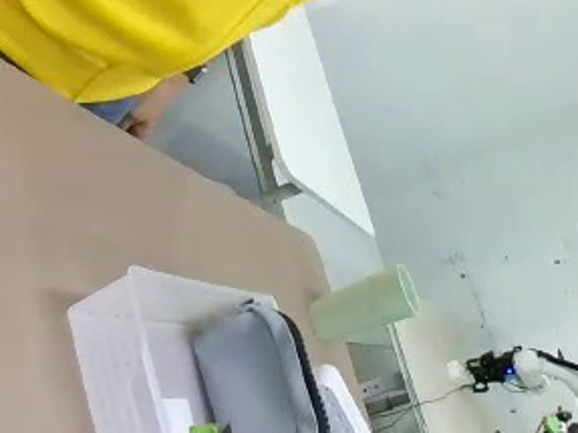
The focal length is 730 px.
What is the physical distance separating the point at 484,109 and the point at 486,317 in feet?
2.796

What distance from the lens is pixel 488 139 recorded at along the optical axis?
3076 millimetres

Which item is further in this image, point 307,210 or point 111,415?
point 307,210

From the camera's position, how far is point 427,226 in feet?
9.956

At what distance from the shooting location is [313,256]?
1.256 m

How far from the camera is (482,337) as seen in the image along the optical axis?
278.2 cm

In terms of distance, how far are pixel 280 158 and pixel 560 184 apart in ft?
6.303

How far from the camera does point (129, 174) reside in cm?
76.5

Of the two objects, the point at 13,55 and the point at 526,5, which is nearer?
the point at 13,55

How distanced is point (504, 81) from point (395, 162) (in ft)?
1.987

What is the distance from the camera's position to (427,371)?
190.5 cm

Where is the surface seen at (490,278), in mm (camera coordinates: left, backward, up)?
(-806, -2854, -254)

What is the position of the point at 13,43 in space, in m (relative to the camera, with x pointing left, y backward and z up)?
(0.295, -0.723, 0.180)

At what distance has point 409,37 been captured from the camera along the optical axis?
2.502 metres

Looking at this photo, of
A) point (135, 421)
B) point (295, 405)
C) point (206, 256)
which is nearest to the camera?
point (135, 421)

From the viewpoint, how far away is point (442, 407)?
1.901 meters

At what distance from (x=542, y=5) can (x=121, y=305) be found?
230.4cm
